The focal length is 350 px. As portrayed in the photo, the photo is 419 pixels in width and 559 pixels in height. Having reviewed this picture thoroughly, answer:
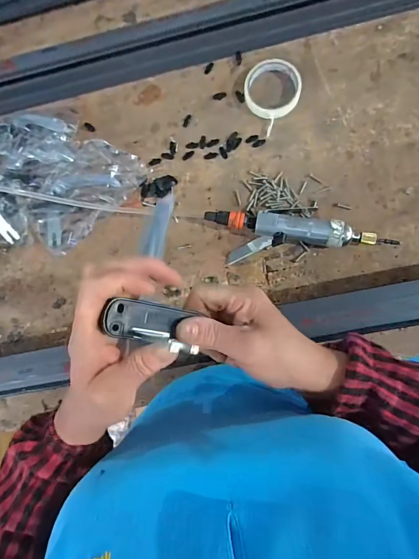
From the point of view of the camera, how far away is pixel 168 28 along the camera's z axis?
56.3cm

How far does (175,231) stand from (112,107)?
24.9cm

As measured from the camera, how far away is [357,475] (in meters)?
0.21

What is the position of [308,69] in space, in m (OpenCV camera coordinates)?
(0.162, -0.345, 0.574)

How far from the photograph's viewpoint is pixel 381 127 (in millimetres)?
555

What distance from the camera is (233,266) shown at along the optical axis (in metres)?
0.57

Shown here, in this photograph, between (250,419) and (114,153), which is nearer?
(250,419)

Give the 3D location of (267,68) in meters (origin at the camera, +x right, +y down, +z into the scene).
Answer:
(0.096, -0.343, 0.570)

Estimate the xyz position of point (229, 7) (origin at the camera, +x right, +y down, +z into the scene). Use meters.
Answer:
(0.031, -0.421, 0.542)

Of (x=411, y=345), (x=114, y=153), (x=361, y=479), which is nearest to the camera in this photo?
(x=361, y=479)

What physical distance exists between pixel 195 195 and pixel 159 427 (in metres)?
0.39

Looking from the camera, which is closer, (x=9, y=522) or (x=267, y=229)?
(x=9, y=522)

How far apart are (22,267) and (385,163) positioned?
0.64 meters

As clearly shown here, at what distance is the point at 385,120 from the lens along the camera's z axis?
55.4 centimetres

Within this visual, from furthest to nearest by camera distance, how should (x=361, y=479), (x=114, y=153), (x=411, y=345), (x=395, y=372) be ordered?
(x=114, y=153) > (x=411, y=345) > (x=395, y=372) > (x=361, y=479)

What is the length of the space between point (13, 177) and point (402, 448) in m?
0.66

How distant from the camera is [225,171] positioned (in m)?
0.58

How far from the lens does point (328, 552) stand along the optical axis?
7.25 inches

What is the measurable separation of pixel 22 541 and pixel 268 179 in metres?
0.54

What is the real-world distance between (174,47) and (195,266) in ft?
1.21

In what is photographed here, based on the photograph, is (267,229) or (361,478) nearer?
(361,478)

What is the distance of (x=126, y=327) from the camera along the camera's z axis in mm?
248

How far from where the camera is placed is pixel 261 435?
0.27 meters
